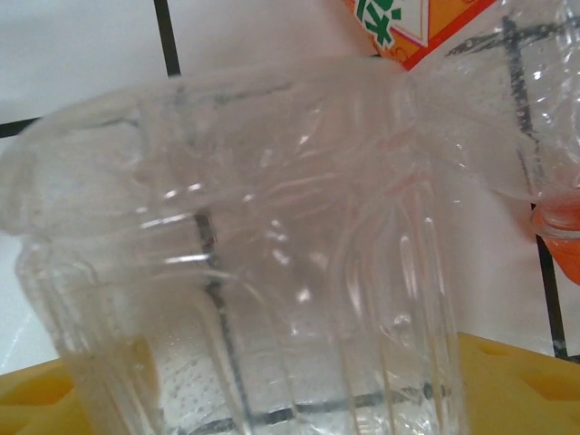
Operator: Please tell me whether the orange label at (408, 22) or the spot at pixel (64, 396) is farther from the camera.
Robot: The more distant is the orange label at (408, 22).
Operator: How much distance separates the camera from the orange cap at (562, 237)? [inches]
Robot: Approximately 3.8 inches.
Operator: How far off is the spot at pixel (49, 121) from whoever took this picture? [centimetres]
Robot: The spot at pixel (49, 121) sits about 10.5 centimetres away.
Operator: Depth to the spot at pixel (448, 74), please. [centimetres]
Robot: Around 10.5 centimetres.
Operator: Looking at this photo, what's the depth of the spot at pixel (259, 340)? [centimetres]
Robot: It's roughly 10.6 centimetres from the lens.
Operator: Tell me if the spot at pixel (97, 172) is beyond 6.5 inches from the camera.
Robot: No.
